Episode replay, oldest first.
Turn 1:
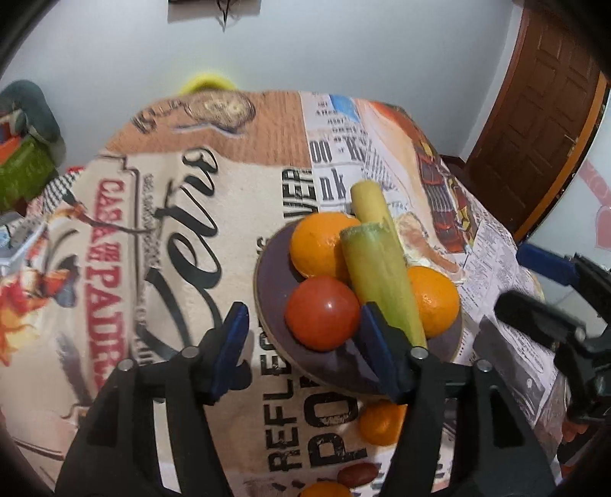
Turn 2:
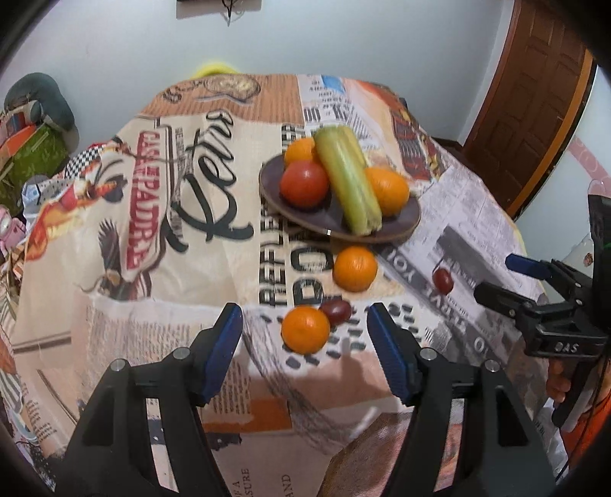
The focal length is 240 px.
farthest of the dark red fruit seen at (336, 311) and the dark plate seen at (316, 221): The dark plate.
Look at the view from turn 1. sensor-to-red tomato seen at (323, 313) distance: 135 millimetres.
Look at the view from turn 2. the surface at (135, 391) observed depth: 52 millimetres.
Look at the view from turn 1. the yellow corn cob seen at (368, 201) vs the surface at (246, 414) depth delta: 108 millimetres.
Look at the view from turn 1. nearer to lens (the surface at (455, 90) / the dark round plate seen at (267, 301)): The dark round plate seen at (267, 301).
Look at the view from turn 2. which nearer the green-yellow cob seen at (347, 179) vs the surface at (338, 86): The green-yellow cob seen at (347, 179).
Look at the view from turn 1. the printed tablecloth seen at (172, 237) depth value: 185 millimetres.
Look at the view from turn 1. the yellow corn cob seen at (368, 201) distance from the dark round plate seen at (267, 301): 145 millimetres.
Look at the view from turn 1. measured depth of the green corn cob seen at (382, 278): 129 millimetres.
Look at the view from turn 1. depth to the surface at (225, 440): 111 millimetres.
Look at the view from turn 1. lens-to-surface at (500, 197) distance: 1472 millimetres.
